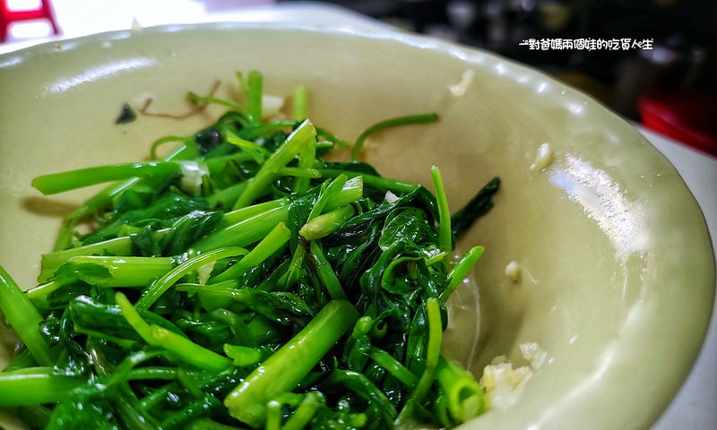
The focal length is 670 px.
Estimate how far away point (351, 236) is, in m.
0.184
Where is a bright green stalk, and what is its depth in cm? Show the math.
Position in the image: (267, 219)
Opposite edges: (192, 246), (362, 185)
Span in pixels = √((362 − 192)² + (246 − 185)²) = 181 px
True span ≈ 5.1 cm
Distance = focal length × true span / span in pixels = 670 × 5.1 / 181 = 18.9 cm
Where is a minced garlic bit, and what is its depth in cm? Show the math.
Position in the image: (510, 376)
Opposite edges: (486, 400), (539, 347)
Span in pixels = √((539 − 486)² + (400 − 347)²) = 75 px
True span ≈ 1.7 cm
Distance = focal length × true span / span in pixels = 670 × 1.7 / 75 = 15.2 cm
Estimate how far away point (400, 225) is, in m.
0.183
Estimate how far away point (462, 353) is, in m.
0.193
